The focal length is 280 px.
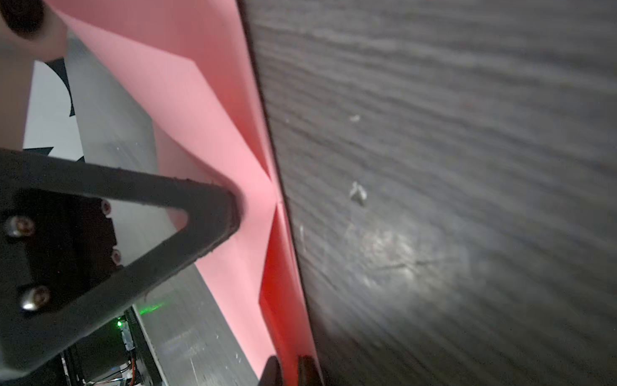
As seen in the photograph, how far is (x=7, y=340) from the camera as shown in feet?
0.255

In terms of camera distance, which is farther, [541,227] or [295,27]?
[295,27]

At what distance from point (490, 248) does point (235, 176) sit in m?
0.075

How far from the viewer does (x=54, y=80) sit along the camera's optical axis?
17.44 inches

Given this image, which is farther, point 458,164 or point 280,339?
point 280,339

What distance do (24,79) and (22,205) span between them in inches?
2.38

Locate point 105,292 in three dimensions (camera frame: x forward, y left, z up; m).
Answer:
(0.088, 0.067, -0.031)

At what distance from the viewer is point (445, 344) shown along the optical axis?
56 mm

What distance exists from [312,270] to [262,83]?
52mm

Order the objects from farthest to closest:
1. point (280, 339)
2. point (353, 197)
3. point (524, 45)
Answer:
1. point (280, 339)
2. point (353, 197)
3. point (524, 45)

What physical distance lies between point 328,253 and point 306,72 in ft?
0.142

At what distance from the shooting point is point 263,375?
0.261 ft

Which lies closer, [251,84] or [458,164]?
[458,164]

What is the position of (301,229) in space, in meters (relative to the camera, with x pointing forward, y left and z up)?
(0.082, 0.002, -0.010)

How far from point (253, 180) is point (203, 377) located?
164mm

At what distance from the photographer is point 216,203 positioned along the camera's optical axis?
9.8 cm

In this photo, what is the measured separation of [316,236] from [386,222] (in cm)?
2.3

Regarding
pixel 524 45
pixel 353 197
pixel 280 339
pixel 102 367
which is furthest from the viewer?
pixel 102 367

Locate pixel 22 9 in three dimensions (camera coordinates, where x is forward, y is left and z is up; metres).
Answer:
(0.099, 0.103, 0.062)

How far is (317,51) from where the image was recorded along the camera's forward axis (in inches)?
2.58

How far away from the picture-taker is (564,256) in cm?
4.2

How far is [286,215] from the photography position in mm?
85

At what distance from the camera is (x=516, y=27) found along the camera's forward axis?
0.041 meters
